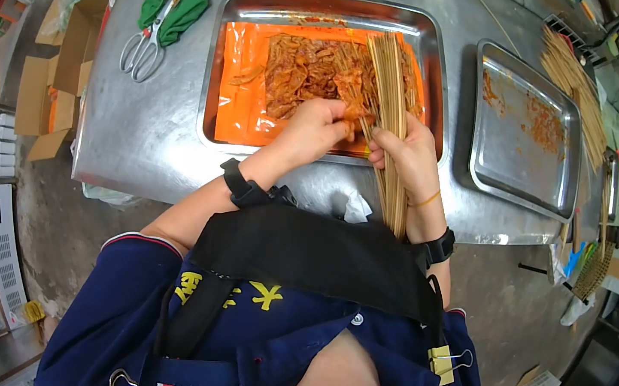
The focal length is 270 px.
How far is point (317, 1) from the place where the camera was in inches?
14.57

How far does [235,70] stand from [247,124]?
0.329 ft

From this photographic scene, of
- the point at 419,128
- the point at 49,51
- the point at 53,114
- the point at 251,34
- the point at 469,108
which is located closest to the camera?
the point at 419,128

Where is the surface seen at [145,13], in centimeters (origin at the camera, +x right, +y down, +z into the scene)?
(-32.8, -37.2, 37.3)

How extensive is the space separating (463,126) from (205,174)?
0.47m

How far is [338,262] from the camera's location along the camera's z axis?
0.725 feet

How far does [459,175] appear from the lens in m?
0.42

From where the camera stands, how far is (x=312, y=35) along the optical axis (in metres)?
0.39

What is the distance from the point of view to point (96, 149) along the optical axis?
0.40 m

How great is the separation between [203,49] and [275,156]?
0.29 m

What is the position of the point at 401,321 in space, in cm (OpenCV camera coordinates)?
(7.9, 10.7, 19.2)

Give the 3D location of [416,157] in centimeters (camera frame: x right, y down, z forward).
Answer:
(12.1, -3.7, 27.8)

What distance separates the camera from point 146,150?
1.329 feet

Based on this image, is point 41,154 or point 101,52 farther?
point 41,154

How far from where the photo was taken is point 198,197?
0.29m

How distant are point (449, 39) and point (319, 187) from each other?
1.280 feet

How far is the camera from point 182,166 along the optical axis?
0.40 meters

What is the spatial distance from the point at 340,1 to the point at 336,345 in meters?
0.49

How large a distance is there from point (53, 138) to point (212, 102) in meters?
1.05

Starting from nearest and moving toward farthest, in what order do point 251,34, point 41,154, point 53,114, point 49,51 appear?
point 251,34 → point 41,154 → point 53,114 → point 49,51

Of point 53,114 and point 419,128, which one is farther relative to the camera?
point 53,114

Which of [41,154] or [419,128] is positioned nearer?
[419,128]

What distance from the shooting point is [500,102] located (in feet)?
1.36
